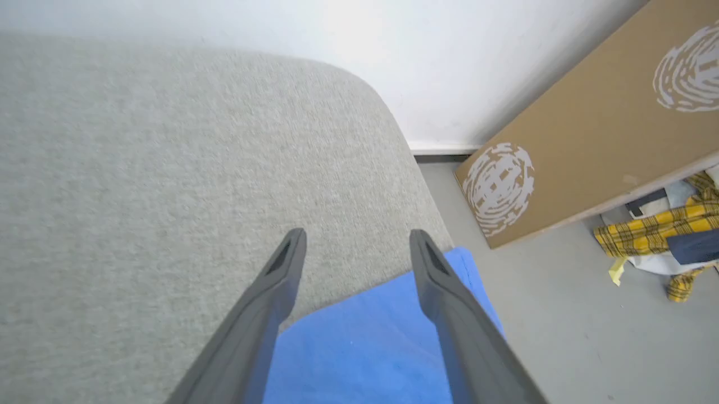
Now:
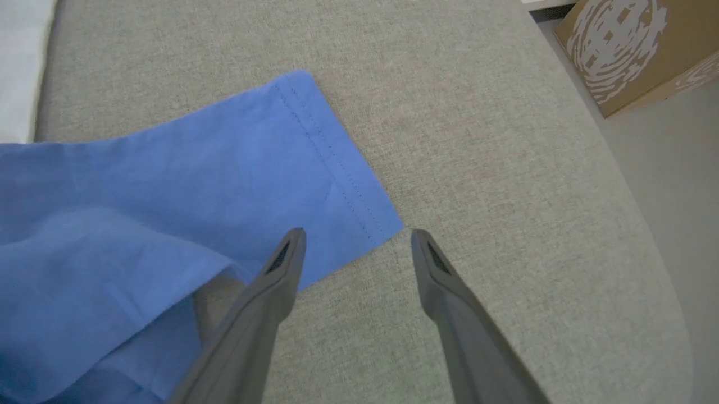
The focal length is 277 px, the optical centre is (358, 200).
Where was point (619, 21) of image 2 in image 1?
[501, 178]
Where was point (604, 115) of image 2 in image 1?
[490, 247]
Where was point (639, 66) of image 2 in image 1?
[515, 215]
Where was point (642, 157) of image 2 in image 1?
[520, 287]
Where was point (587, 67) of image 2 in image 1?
[478, 206]
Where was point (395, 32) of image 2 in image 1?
[311, 230]
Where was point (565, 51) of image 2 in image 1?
[461, 189]
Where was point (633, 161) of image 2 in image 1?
[514, 291]
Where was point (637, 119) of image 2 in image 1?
[515, 253]
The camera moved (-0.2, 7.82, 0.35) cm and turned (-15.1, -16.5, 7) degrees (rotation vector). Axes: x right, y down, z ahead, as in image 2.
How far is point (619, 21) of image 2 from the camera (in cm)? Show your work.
In image 1: (501, 178)
Lens distortion: too large to triangulate
Depth: about 48.7 cm
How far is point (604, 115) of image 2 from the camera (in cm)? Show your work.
In image 1: (490, 247)
Lens distortion: too large to triangulate
Depth: about 56.8 cm
